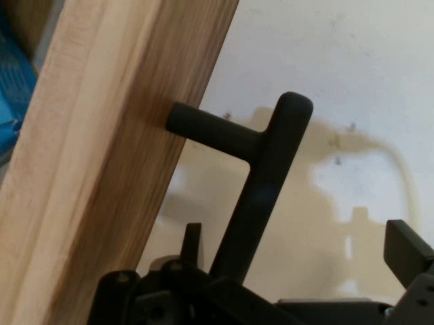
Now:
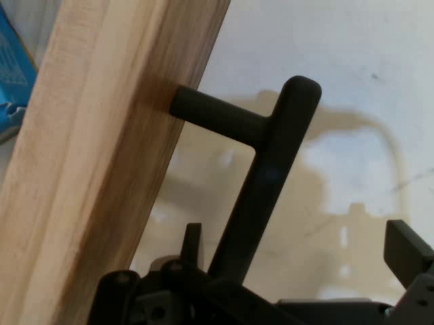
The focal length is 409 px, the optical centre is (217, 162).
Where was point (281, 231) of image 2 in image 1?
out of view
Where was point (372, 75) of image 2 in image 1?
out of view
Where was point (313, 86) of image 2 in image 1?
moved
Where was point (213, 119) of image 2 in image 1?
moved
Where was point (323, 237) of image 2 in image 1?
out of view
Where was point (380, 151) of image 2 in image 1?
out of view
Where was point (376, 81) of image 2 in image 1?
out of view
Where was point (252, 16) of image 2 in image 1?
[413, 91]
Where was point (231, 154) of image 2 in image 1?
hidden
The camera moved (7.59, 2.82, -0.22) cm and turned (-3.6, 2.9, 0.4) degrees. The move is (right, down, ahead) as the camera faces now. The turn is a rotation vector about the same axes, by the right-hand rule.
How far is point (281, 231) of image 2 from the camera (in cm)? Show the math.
Same point in image 1: out of view, so can't triangulate
Depth by eye: about 23.8 cm
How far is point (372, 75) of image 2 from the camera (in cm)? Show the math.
Same point in image 1: out of view, so can't triangulate
Depth by eye: about 22.7 cm
